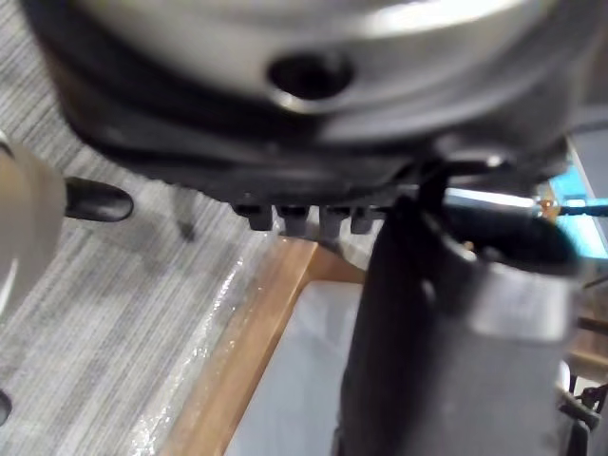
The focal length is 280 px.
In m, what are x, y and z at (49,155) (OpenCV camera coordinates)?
(-0.475, -0.162, 0.497)

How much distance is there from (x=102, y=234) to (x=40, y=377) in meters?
0.294

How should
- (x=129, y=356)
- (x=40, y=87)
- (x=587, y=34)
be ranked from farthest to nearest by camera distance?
(x=129, y=356) → (x=40, y=87) → (x=587, y=34)

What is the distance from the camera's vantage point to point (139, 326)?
2.002 ft

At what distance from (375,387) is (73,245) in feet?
2.179

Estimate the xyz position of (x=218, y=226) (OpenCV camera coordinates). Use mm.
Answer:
(-235, -46, 665)

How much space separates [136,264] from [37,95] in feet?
1.104

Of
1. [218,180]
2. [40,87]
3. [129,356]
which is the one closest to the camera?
[218,180]

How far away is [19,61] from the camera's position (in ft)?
1.501

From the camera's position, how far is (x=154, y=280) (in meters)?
0.611

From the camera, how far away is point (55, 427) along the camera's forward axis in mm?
556

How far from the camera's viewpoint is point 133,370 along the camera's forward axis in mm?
617

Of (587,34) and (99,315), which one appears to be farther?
(99,315)

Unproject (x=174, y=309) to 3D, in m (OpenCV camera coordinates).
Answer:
(-0.325, 0.142, 0.643)

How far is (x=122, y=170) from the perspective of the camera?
551 mm

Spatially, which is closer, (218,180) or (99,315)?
(218,180)

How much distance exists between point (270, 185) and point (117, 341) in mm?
698

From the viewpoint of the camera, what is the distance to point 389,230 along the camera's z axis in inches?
2.51

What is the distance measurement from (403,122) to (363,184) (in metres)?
0.018

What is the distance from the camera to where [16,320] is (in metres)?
0.503

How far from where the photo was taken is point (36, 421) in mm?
539

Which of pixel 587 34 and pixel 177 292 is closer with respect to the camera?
pixel 587 34

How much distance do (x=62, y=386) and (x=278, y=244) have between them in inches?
19.95
